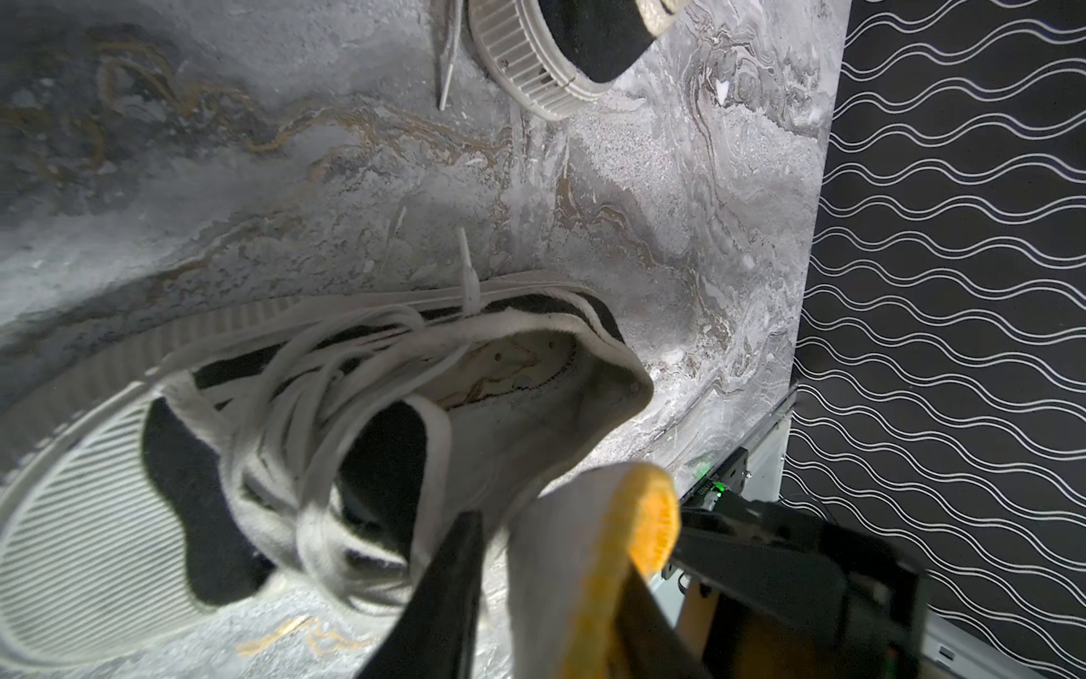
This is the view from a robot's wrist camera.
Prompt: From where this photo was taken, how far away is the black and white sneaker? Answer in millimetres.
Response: Close to 108 millimetres.

